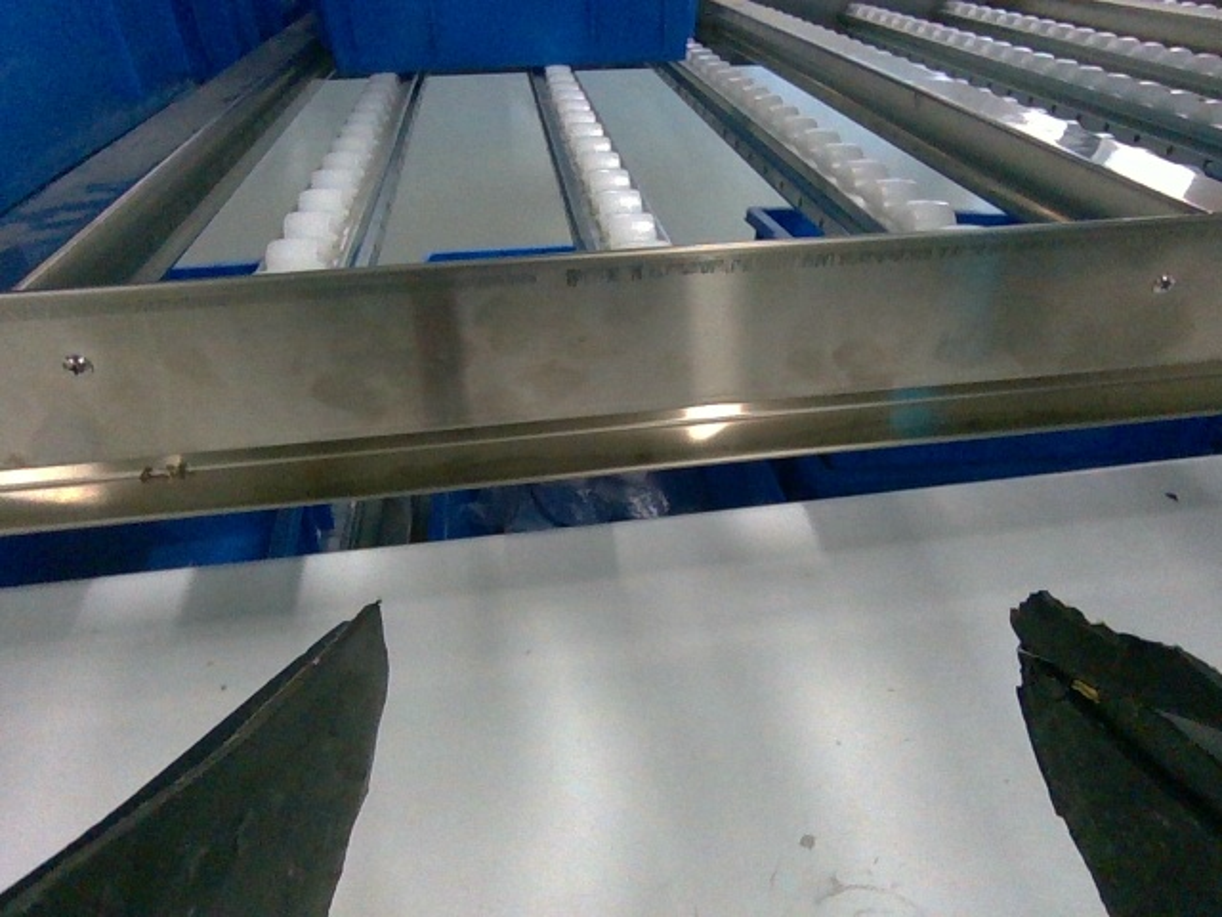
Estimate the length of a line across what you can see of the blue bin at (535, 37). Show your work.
Real size ≈ 32.3 cm
Edges: (325, 37), (690, 37)
Size in pixels = 690 − 325 = 365 px
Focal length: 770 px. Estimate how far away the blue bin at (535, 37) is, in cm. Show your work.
Distance = focal length × real size / size in pixels = 770 × 32.3 / 365 = 68.1 cm
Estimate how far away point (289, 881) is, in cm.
7.9
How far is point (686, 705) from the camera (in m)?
0.338
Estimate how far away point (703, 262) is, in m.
0.267
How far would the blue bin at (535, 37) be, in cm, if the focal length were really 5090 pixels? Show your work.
Distance = focal length × real size / size in pixels = 5090 × 32.3 / 365 = 450.4 cm
